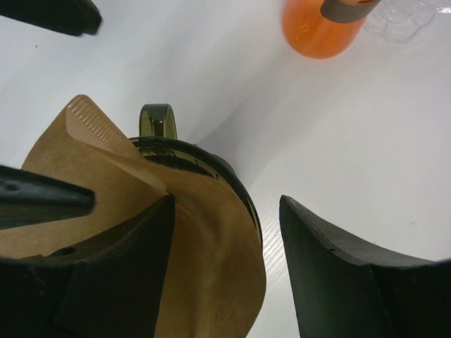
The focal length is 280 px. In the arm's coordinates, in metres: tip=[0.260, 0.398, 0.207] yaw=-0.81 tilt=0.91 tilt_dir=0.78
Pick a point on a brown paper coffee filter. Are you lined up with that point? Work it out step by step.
Brown paper coffee filter: at (215, 282)
Going straight down, the gripper lands at: (232, 187)
Offset right in the picture ≈ -0.004 m
Offset up in the picture ≈ -0.028 m
Picture right, in the arm's axes = (cos(yaw), sin(yaw)) = (cos(-0.81), sin(-0.81)) = (0.689, -0.724)
Picture up, in the arm's axes = (-sin(yaw), cos(yaw)) = (0.724, 0.689)
Move = offset right * picture right + offset up * picture up = -0.004 * (0.689, -0.724) + (-0.028) * (0.724, 0.689) = (-0.023, -0.016) m
Goal = tip + move = (0.260, 0.398) + (-0.023, -0.016) = (0.237, 0.382) m
Length of the move = sqrt((-0.023)^2 + (-0.016)^2) = 0.028 m
Lined up (within 0.02 m)? 0.028 >= 0.02, so no
